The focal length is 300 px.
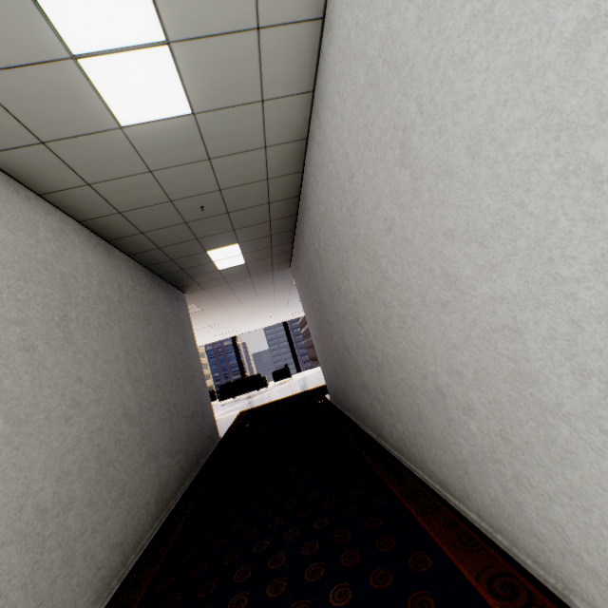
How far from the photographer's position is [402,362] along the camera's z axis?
2078mm

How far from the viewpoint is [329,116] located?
7.00 feet

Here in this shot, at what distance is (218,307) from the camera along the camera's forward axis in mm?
8539

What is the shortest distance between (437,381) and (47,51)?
2651 millimetres

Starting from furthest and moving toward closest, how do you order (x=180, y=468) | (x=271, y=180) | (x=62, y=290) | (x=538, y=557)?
(x=180, y=468), (x=271, y=180), (x=62, y=290), (x=538, y=557)

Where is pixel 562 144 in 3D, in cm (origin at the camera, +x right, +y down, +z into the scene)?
(63, -39, 74)

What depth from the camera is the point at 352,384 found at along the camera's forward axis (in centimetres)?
380

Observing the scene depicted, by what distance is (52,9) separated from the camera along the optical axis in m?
1.39

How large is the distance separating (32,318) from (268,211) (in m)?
2.63

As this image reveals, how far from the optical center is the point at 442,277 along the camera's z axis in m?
1.37

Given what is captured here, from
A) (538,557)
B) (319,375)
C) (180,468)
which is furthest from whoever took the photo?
(319,375)

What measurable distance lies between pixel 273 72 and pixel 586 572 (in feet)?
9.45

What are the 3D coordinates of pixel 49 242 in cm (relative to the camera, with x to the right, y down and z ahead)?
(-204, -49, 245)

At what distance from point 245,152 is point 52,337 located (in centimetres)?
210

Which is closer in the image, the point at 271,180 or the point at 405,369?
the point at 405,369

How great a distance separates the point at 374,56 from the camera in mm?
1400

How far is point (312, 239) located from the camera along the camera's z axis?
3797 millimetres

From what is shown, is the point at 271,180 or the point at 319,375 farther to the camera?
the point at 319,375

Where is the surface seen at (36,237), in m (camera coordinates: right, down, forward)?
(-2.03, -0.51, 2.31)

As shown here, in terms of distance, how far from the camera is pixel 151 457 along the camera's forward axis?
309 cm

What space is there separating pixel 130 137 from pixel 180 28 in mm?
859

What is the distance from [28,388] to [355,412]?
3.44m

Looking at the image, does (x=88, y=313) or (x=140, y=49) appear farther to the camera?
(x=88, y=313)
